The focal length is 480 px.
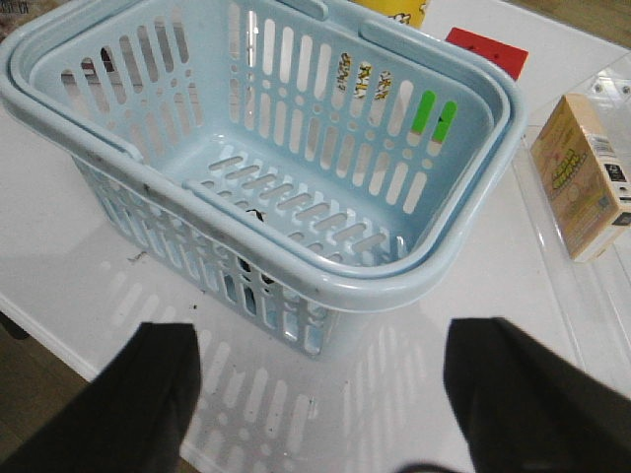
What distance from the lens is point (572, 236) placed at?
18.87 inches

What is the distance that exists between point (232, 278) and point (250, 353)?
6.6 cm

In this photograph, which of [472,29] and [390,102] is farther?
[472,29]

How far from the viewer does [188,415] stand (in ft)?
0.32

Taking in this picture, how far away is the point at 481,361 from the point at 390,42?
1.060ft

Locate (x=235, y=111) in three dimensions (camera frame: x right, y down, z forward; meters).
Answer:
(-0.085, -0.124, 0.534)

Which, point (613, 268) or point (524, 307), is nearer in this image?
point (524, 307)

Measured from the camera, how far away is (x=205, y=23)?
1.430 ft

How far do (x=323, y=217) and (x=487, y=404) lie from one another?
1.307ft

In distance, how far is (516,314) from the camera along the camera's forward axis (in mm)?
448

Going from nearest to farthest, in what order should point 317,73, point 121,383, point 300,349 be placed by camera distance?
point 121,383
point 300,349
point 317,73

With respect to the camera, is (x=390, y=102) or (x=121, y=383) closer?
(x=121, y=383)

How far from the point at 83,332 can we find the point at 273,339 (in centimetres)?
15.6

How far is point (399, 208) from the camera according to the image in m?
0.47

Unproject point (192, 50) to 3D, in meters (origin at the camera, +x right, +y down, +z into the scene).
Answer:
(-0.110, -0.159, 0.447)

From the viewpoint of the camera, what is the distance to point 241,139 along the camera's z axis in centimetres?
52.9

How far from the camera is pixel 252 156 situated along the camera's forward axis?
52.3 centimetres

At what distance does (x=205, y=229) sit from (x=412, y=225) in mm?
257

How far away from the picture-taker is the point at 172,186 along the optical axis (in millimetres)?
258

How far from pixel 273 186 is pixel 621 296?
355 millimetres

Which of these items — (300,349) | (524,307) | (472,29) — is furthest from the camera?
(472,29)

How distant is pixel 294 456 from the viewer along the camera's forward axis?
0.36 meters

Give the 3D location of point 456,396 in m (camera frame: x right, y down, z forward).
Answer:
(0.030, 0.036, 0.102)
